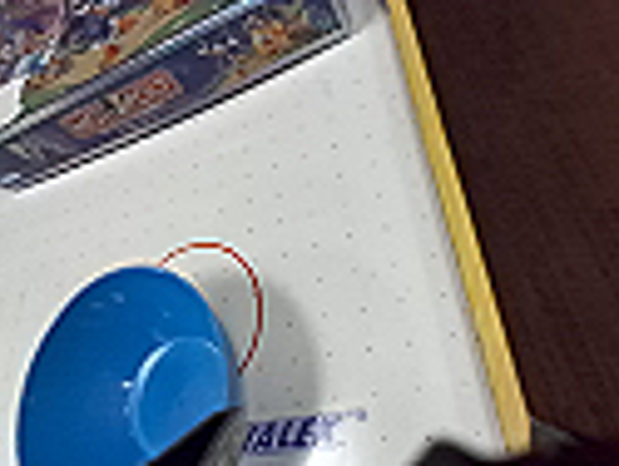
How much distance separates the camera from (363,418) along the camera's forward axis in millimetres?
255

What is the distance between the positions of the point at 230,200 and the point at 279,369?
135 millimetres

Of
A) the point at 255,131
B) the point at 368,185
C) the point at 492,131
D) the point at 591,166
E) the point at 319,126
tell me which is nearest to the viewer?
the point at 368,185

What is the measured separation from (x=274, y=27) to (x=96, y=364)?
279mm

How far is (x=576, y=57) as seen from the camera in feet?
3.510

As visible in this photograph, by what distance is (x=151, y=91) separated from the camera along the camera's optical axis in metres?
0.372

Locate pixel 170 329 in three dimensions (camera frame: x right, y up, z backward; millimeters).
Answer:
(-99, -69, -321)

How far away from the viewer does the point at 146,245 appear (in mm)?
370

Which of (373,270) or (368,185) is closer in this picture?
(373,270)

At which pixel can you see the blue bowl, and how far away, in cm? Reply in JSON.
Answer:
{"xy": [126, 364], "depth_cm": 32.5}

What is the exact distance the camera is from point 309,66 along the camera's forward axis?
360 millimetres

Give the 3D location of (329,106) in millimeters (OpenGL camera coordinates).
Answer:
(15, 96, -339)

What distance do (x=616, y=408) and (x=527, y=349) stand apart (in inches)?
6.79

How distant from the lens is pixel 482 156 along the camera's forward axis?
108.2 centimetres

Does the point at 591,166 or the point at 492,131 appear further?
the point at 492,131

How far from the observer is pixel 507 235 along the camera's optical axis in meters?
0.991

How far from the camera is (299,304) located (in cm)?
29.5

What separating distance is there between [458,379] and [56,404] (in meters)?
0.260
